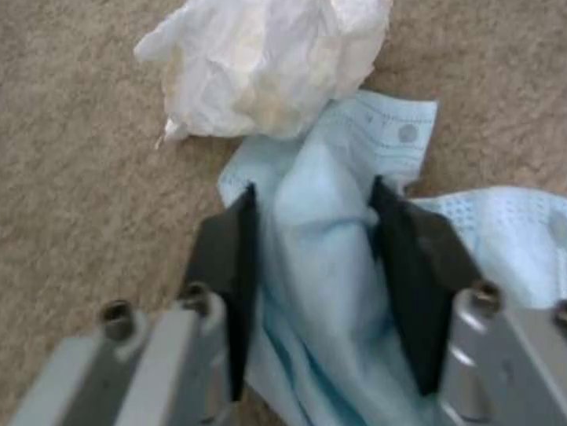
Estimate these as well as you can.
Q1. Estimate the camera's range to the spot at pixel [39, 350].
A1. The depth is 5.0 inches.

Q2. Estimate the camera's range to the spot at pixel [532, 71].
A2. The depth is 5.4 inches.

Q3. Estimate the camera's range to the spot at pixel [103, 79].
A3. The depth is 7.5 inches.

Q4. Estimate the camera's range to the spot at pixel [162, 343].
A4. The depth is 2.6 inches.

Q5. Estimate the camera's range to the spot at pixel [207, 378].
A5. The depth is 3.1 inches.

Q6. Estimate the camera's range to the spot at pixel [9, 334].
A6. The depth is 5.3 inches.

